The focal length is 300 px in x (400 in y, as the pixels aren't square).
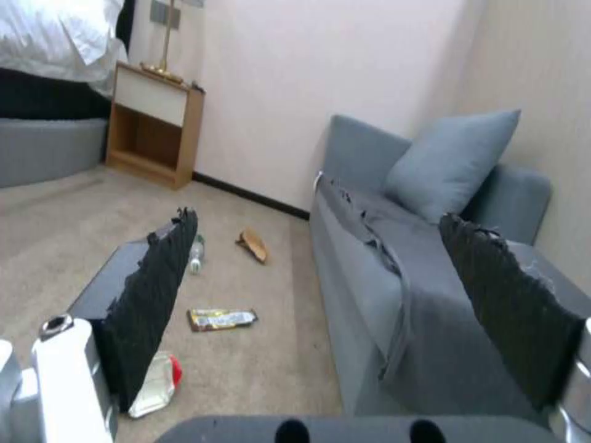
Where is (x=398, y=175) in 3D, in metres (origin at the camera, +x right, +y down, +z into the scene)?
(0.563, -0.195, 1.644)

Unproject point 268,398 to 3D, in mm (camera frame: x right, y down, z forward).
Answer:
(-63, 298, 675)

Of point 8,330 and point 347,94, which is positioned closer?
point 8,330

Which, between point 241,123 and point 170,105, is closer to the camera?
point 170,105

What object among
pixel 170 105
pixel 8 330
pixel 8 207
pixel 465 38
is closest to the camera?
pixel 8 330

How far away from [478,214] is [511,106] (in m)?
0.513

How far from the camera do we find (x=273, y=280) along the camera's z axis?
1.166m

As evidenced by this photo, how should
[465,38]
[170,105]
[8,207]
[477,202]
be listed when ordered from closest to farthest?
[8,207] → [477,202] → [170,105] → [465,38]

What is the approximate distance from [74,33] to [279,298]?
118.8cm

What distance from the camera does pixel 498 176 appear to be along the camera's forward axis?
1243 mm

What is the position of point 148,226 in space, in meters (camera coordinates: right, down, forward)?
(-0.601, 0.012, 1.211)

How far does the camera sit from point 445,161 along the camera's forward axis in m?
1.354

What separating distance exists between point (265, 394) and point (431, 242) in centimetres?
58.3

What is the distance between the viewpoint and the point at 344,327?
0.799 metres

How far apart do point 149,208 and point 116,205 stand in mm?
129

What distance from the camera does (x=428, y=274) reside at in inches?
24.15

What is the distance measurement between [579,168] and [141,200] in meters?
1.785

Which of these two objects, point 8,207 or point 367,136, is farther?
point 367,136

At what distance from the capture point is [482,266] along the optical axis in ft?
0.337

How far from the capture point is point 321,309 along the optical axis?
1103mm

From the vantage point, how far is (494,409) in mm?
574

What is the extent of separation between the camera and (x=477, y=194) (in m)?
1.324

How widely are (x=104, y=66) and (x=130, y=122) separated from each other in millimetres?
395
